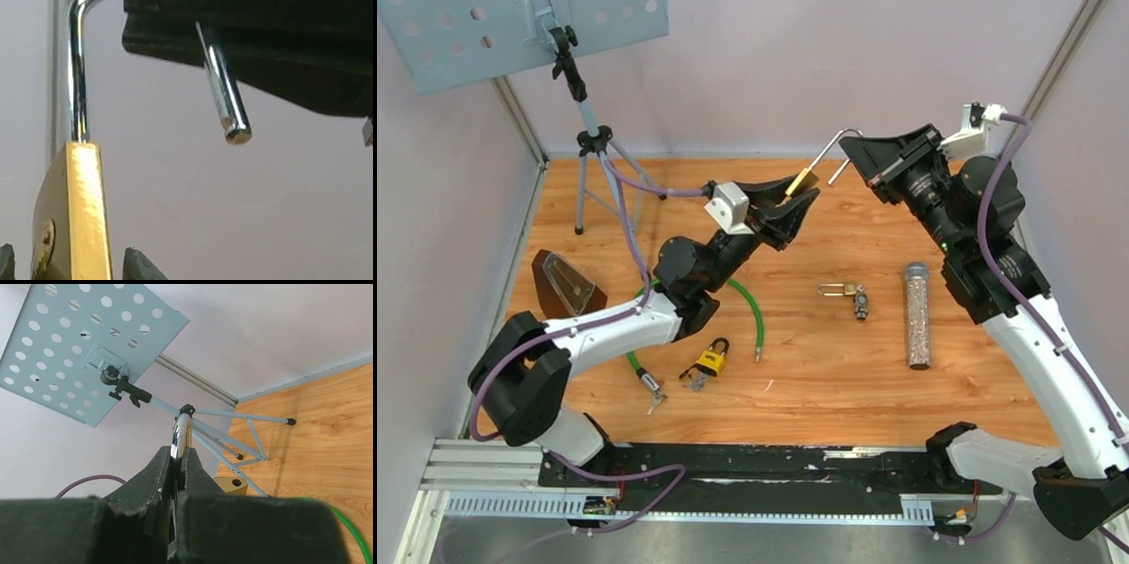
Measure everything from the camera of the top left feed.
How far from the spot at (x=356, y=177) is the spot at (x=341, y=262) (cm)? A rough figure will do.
11

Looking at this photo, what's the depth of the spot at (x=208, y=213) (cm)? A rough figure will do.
75

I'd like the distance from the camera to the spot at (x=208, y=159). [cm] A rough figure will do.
74

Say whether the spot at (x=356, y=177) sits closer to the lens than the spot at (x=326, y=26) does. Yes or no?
No.

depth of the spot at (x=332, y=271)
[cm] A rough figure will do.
69

